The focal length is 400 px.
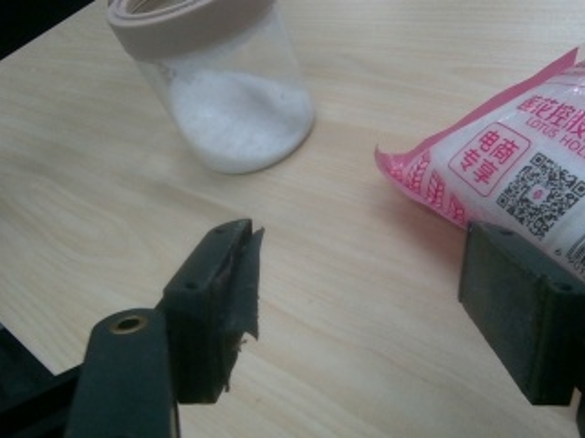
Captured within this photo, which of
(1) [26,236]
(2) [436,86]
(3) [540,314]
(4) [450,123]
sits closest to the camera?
(3) [540,314]

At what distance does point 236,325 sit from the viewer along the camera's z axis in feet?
0.26

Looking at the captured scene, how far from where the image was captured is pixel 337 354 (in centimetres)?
15.3

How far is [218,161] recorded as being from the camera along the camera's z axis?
230mm

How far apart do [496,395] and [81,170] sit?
289mm

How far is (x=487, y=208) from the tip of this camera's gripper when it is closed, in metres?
0.06

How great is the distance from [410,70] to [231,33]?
130 mm

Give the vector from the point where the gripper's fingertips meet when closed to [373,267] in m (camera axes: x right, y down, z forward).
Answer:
(0.019, 0.015, 0.059)

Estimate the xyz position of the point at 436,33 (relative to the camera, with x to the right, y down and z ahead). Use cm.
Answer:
(10.0, -12.9, 26.8)

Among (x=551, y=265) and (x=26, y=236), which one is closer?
(x=551, y=265)

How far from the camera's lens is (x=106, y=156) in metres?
0.29

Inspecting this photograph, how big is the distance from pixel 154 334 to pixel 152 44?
0.15 m

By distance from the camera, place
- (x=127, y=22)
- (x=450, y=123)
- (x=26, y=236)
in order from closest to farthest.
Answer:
(x=127, y=22) → (x=450, y=123) → (x=26, y=236)

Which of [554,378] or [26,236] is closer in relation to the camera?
[554,378]

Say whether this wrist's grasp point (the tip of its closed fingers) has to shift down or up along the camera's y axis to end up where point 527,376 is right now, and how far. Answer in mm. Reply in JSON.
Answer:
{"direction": "down", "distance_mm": 23}

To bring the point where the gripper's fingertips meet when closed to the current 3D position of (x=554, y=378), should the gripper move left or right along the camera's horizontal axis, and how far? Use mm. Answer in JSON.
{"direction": "right", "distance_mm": 29}

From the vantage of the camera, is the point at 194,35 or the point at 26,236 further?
the point at 26,236

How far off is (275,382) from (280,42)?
0.16 m

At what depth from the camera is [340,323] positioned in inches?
6.30

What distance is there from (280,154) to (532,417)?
16.9 centimetres

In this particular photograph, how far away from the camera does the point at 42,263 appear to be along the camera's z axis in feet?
0.79

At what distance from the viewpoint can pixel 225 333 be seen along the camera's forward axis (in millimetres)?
76

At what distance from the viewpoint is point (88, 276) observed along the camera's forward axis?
0.22 metres

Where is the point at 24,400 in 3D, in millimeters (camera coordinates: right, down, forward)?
(-41, 28, 64)

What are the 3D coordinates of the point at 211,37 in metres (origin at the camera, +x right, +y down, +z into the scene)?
(-0.034, -0.077, 0.170)

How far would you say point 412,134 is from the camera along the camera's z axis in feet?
0.70

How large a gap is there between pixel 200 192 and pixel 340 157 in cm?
8.5
